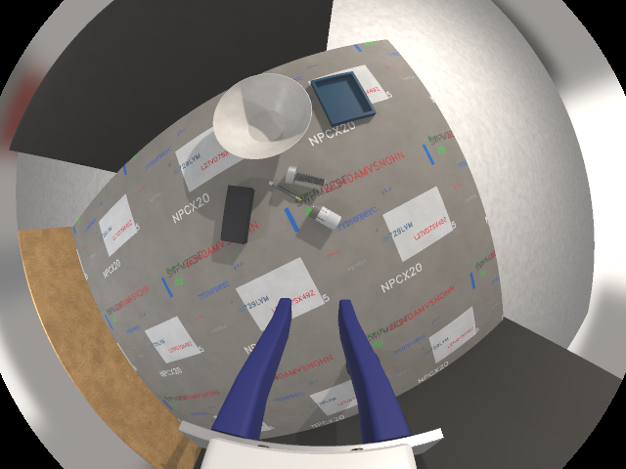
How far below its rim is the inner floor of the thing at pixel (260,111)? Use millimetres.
68
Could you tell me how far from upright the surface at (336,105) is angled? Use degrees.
90
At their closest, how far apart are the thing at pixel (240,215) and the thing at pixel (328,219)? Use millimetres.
125
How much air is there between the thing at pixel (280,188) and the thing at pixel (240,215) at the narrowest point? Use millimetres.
33
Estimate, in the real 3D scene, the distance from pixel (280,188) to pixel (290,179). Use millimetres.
37
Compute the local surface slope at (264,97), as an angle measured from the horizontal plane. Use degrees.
44
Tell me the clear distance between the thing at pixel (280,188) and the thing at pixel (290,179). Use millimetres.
14
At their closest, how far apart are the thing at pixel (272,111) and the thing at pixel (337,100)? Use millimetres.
60
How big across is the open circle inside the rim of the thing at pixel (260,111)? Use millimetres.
204
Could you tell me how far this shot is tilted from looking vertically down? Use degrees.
4
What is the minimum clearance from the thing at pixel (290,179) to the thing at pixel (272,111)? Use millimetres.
39
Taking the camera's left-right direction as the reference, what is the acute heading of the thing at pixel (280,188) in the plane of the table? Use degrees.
30
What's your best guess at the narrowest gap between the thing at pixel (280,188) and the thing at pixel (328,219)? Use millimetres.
24
